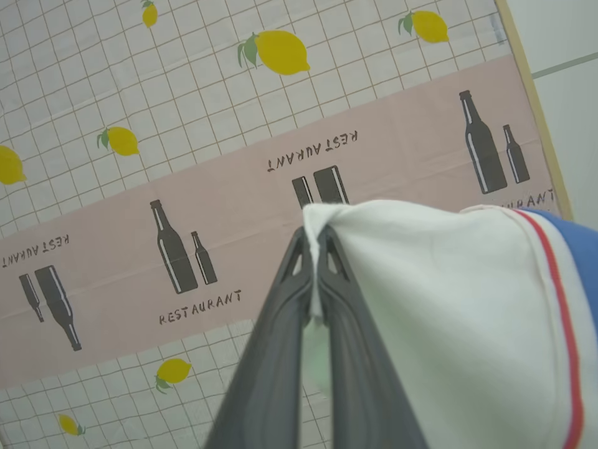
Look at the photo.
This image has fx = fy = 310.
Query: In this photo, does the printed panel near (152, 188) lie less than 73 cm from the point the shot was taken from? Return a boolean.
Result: True
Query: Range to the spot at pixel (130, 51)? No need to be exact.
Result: 54 cm.
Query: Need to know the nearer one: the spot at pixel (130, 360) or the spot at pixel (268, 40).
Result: The spot at pixel (268, 40).
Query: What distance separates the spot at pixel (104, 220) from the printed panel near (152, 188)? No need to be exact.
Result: 12 cm.
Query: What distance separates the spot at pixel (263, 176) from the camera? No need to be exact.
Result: 55 cm.
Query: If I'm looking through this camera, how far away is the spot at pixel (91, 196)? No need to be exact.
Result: 57 cm.
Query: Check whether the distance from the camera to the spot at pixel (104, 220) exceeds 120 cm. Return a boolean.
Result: False
